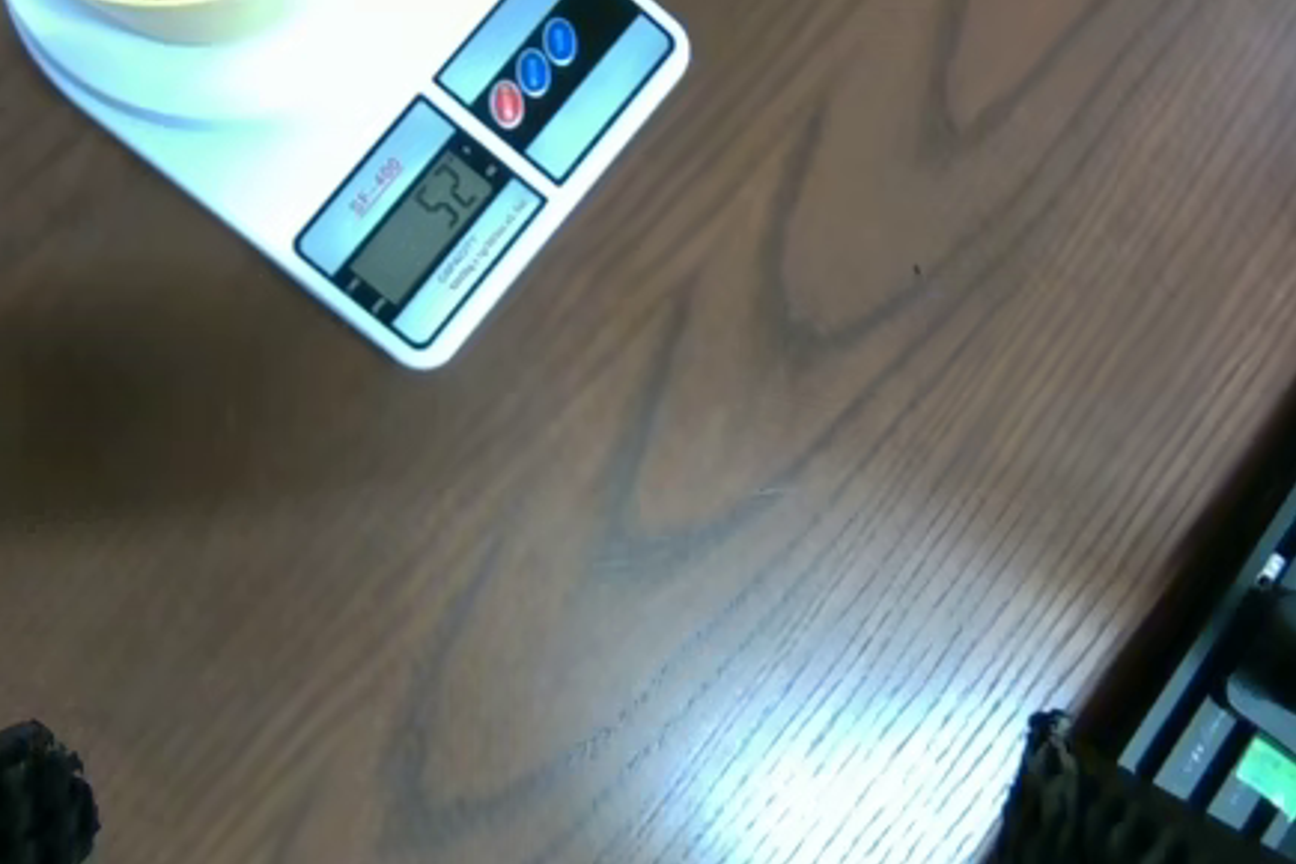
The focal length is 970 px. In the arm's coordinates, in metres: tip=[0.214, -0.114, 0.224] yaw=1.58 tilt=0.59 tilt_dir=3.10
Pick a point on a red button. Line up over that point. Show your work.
Red button: pixel (507, 99)
Going straight down, the gripper lands at: (525, 645)
Gap right in the picture ~ -0.008 m
Gap up in the picture ~ 0.182 m
Picture right, in the arm's axes = (cos(yaw), sin(yaw)) = (cos(1.58), sin(1.58)) = (-0.009, 1.000)
Picture up, in the arm's axes = (-sin(yaw), cos(yaw)) = (-1.000, -0.009)
Move = gap right * picture right + gap up * picture up = -0.008 * (-0.009, 1.000) + 0.182 * (-1.000, -0.009) = (-0.182, -0.010) m
Goal = tip + move = (0.214, -0.114) + (-0.182, -0.010) = (0.032, -0.124) m
Length of the move = sqrt((-0.182)**2 + (-0.010)**2) = 0.182 m
Lined up before moving (within 0.02 m)? 0.182 >= 0.02, so no
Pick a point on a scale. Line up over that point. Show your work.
Scale: pixel (397, 129)
Going straight down, the gripper lands at: (525, 645)
Gap right in the picture ~ -0.044 m
Gap up in the picture ~ 0.169 m
Picture right, in the arm's axes = (cos(yaw), sin(yaw)) = (cos(1.58), sin(1.58)) = (-0.009, 1.000)
Picture up, in the arm's axes = (-sin(yaw), cos(yaw)) = (-1.000, -0.009)
Move = gap right * picture right + gap up * picture up = -0.044 * (-0.009, 1.000) + 0.169 * (-1.000, -0.009) = (-0.169, -0.046) m
Goal = tip + move = (0.214, -0.114) + (-0.169, -0.046) = (0.045, -0.160) m
Length of the move = sqrt((-0.169)**2 + (-0.046)**2) = 0.175 m
Lined up before moving (within 0.02 m)? 0.175 >= 0.02, so no
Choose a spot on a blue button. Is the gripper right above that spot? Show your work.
Blue button: pixel (561, 37)
Going straight down, the gripper lands at: (525, 645)
Gap right in the picture ~ 0.009 m
Gap up in the picture ~ 0.206 m
Picture right, in the arm's axes = (cos(yaw), sin(yaw)) = (cos(1.58), sin(1.58)) = (-0.009, 1.000)
Picture up, in the arm's axes = (-sin(yaw), cos(yaw)) = (-1.000, -0.009)
Move = gap right * picture right + gap up * picture up = 0.009 * (-0.009, 1.000) + 0.206 * (-1.000, -0.009) = (-0.206, 0.007) m
Goal = tip + move = (0.214, -0.114) + (-0.206, 0.007) = (0.008, -0.107) m
Length of the move = sqrt((-0.206)**2 + 0.007**2) = 0.206 m
Lined up (within 0.02 m)? 0.206 >= 0.02, so no
